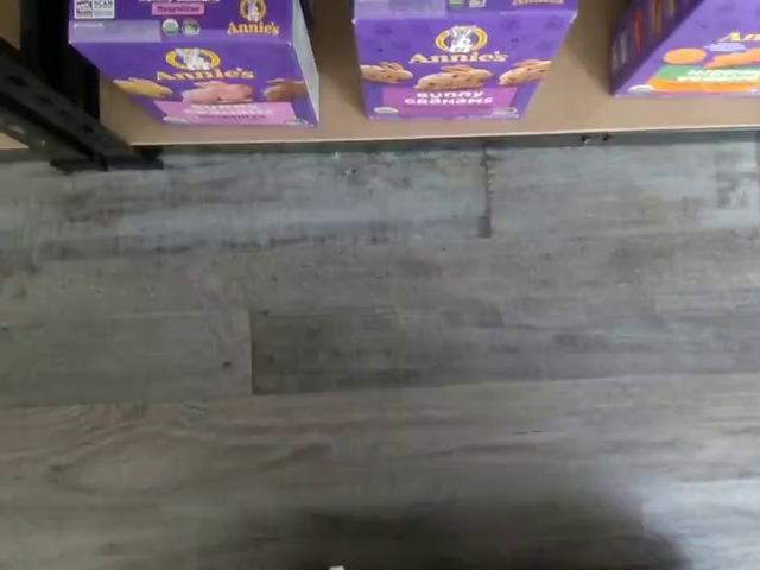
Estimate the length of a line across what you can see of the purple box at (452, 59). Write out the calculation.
True size: about 13.5 cm
Edges: (360, 59), (551, 59)
Apparent size = 551 - 360 = 191 px
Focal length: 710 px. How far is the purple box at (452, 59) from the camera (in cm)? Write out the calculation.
Depth = focal length * true size / apparent size = 710 * 13.5 / 191 = 50.2 cm
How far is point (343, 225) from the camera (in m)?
0.704
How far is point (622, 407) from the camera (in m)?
0.687
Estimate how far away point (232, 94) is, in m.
0.535
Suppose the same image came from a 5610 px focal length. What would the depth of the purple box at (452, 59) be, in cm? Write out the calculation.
Depth = focal length * true size / apparent size = 5610 * 13.5 / 191 = 396.5 cm
